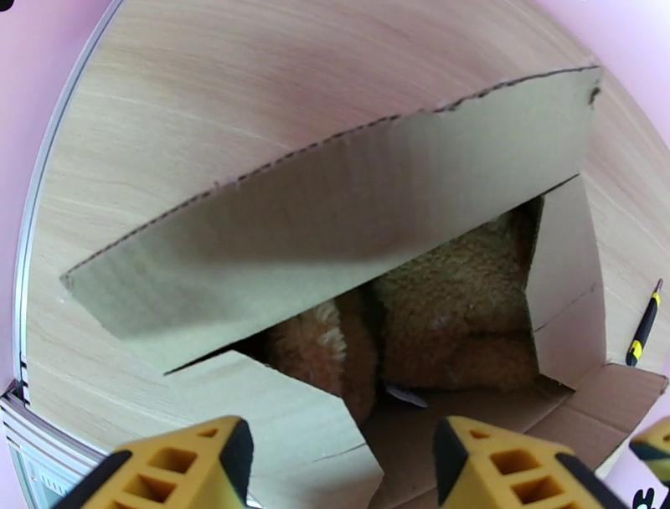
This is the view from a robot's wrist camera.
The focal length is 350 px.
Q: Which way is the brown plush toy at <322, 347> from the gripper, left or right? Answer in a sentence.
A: The lateral correction needed for the brown plush toy at <322, 347> is to the left.
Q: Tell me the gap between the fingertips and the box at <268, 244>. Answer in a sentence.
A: The gap from the gripper tips to the box is around 0.058 metres.
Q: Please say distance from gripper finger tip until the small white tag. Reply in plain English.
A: Straight-line range from the fingertips to the small white tag: 0.155 metres.
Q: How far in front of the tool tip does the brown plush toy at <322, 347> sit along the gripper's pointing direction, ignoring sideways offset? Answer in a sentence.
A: The approach-axis offset between the TCP and the brown plush toy at <322, 347> is 0.062 metres.
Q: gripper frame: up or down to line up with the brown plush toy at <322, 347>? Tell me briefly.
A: Move the gripper down.
